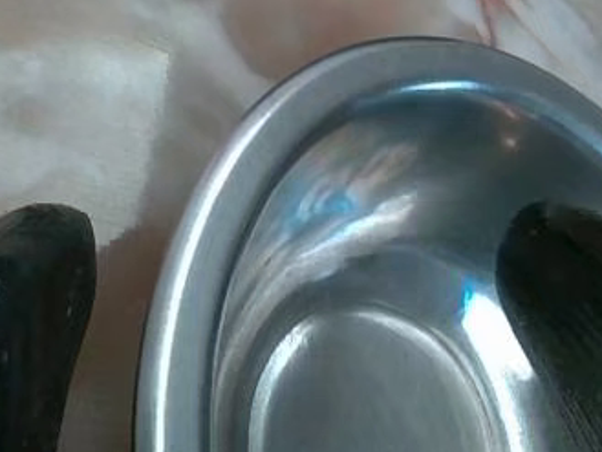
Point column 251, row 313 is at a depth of 0.126 meters.
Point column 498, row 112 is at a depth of 0.129 meters.
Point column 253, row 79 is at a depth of 0.150 meters.
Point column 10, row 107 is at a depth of 0.120 meters.
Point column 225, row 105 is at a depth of 0.144 meters.
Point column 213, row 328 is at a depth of 0.083 meters.
